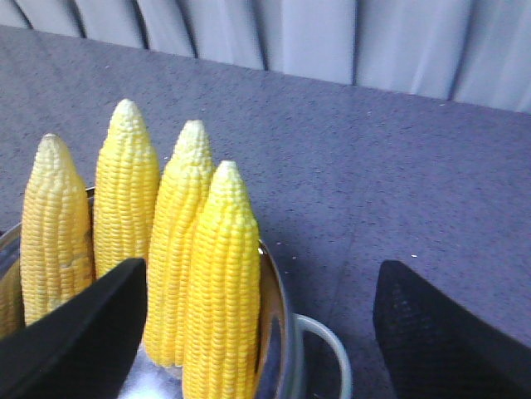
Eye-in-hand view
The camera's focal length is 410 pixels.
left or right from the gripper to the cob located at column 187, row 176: left
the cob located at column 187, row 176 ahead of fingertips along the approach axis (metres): 0.150
